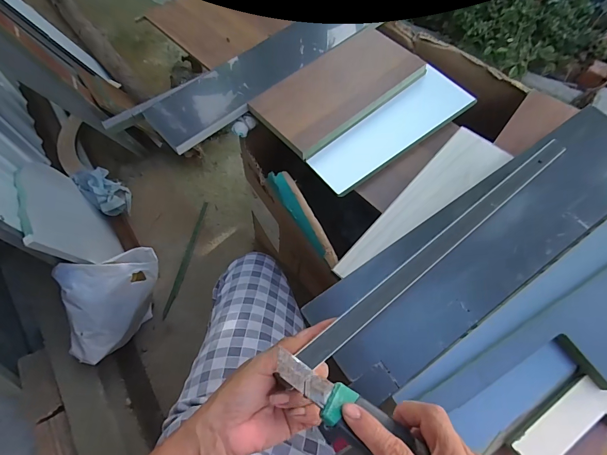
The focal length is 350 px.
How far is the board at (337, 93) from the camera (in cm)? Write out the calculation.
Edges: (274, 134), (399, 44)
True span ~ 24.5 cm
Span in pixels = sqrt((399 - 274)**2 + (134 - 44)**2) = 154 px
Distance from the camera = focal length * true span / span in pixels = 350 * 24.5 / 154 = 55.7 cm
